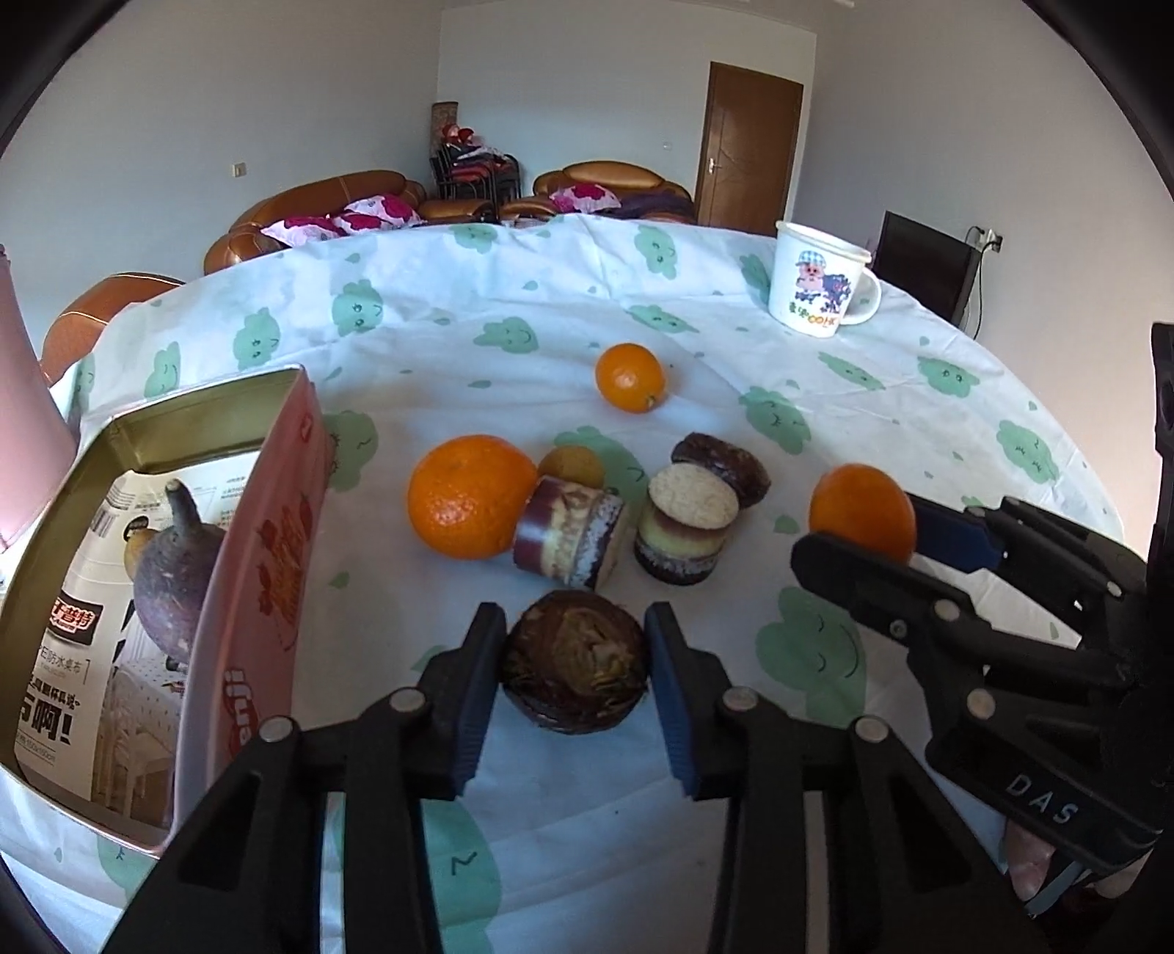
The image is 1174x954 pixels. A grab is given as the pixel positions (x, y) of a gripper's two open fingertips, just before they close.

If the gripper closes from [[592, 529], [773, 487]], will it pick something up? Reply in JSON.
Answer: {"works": true}

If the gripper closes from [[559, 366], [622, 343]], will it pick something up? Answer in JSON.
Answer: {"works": false, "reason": "misses"}

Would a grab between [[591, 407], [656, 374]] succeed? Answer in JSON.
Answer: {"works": true}

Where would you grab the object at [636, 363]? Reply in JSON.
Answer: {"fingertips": [[590, 417], [672, 375]]}

